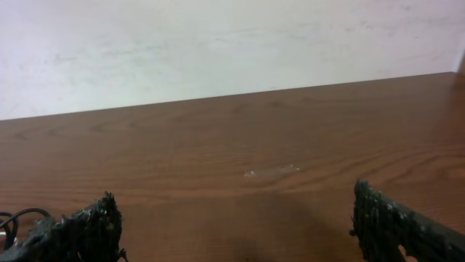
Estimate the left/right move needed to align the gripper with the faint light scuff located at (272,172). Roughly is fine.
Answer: 61mm to the right
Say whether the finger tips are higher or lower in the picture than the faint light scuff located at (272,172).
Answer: Lower
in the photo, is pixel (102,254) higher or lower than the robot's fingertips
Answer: Lower
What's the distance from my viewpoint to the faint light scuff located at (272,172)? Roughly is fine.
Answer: About 351mm
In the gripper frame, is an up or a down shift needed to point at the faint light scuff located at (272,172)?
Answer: Down
